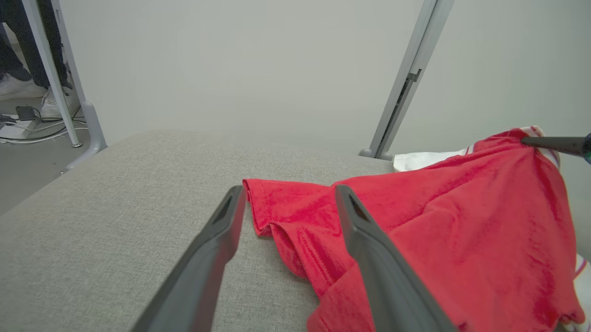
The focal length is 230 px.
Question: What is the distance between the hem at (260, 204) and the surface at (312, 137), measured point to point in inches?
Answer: 20.7

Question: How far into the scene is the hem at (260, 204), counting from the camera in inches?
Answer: 9.5

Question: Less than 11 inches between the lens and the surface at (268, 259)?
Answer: Yes

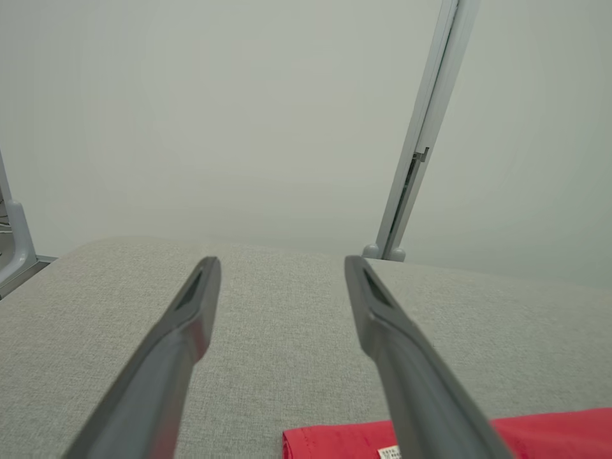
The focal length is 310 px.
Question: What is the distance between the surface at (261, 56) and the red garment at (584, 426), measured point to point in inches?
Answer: 28.6

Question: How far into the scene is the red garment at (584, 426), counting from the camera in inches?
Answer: 9.3

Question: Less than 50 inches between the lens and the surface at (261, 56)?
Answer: Yes

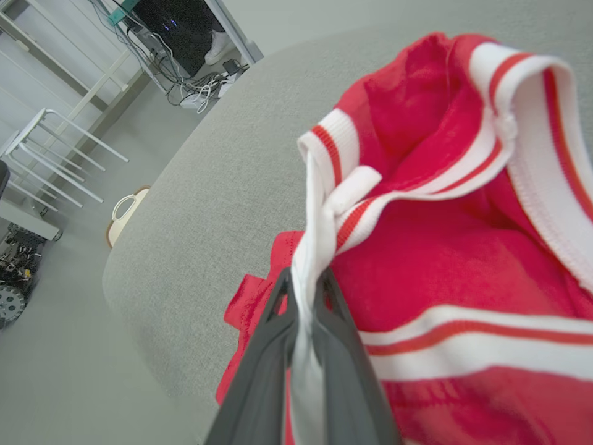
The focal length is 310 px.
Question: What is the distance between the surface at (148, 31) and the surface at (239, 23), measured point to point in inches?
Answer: 38.9

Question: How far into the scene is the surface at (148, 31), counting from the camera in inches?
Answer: 65.6

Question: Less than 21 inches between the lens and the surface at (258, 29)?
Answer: No

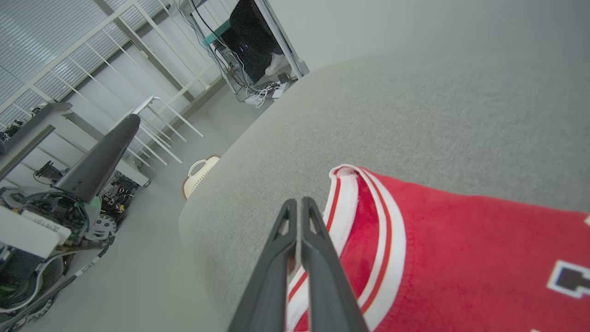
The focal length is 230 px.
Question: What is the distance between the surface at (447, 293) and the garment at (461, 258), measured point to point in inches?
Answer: 0.9

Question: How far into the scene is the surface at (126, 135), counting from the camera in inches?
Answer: 7.6

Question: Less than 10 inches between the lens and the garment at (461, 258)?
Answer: Yes

